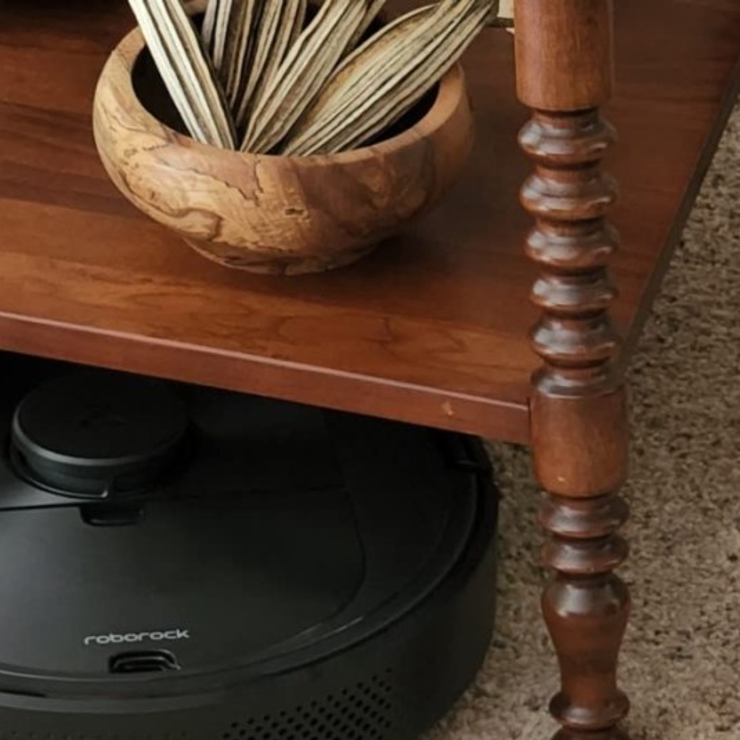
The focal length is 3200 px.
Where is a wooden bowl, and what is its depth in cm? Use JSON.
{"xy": [274, 186], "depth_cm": 136.0}
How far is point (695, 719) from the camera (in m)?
1.482
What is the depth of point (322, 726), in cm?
141.8
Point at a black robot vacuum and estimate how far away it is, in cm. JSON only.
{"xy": [98, 585], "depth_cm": 145.0}
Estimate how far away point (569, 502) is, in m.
1.376
